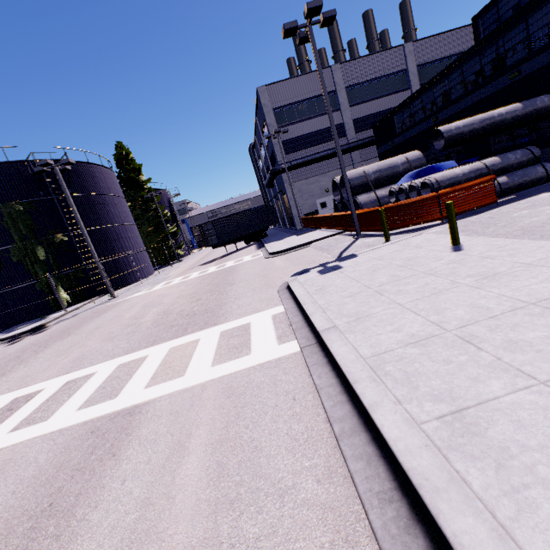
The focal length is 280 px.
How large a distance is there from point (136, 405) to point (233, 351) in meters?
2.01

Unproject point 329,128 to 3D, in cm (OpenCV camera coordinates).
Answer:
(591, -1586, 2977)

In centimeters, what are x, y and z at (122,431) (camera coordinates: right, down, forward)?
(-239, 246, 432)

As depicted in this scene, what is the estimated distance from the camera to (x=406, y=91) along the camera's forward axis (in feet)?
97.6

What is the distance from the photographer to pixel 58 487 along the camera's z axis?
3.56m

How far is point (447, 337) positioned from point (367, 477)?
7.18 feet

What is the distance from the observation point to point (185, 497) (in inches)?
113

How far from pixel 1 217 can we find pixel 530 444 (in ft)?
99.3

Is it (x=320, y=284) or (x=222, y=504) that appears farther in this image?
(x=320, y=284)

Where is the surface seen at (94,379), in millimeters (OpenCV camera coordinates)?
(-4451, 2569, 6766)

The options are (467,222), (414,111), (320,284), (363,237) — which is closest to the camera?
(320,284)

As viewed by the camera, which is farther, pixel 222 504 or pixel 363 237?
pixel 363 237

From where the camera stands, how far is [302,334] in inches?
218

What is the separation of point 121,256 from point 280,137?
20.5 metres

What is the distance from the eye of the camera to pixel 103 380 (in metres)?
6.54

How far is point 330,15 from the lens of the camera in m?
12.0

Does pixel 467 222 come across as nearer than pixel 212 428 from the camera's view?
No

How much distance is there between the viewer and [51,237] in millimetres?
22766

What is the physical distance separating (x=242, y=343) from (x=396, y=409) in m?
3.93

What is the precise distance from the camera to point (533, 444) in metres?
2.10

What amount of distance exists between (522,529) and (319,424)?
190cm

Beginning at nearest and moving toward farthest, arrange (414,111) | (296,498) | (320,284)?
(296,498), (320,284), (414,111)

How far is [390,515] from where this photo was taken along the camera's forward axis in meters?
2.11
